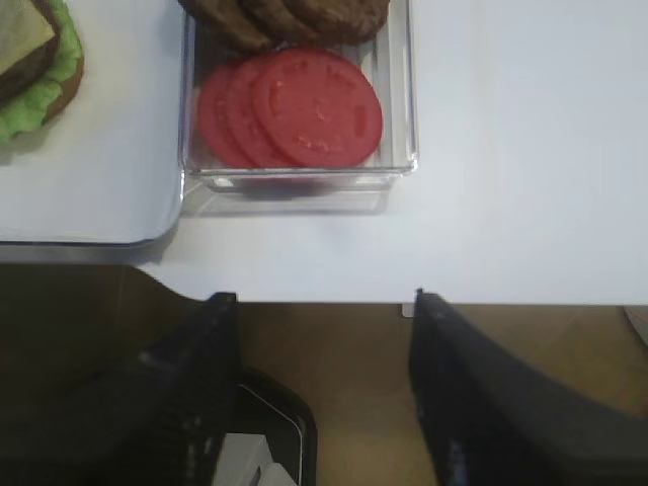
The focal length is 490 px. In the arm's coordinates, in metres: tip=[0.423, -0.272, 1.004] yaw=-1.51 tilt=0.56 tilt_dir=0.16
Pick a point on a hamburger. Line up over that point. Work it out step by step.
Hamburger: pixel (35, 71)
Spot straight below the gripper: (340, 320)
Gap right in the picture ≈ -0.180 m
Gap up in the picture ≈ 0.146 m
Picture right, in the arm's axes = (cos(yaw), sin(yaw)) = (cos(-1.51), sin(-1.51)) = (0.061, -0.998)
Picture up, in the arm's axes = (-sin(yaw), cos(yaw)) = (0.998, 0.061)
Move = gap right × picture right + gap up × picture up = -0.180 × (0.061, -0.998) + 0.146 × (0.998, 0.061) = (0.135, 0.189) m
New position = tip + move = (0.423, -0.272) + (0.135, 0.189) = (0.558, -0.083) m
Distance to move = √(0.135² + 0.189²) = 0.232 m
Lined up before the move (within 0.02 m)? 0.232 ≥ 0.02, so no
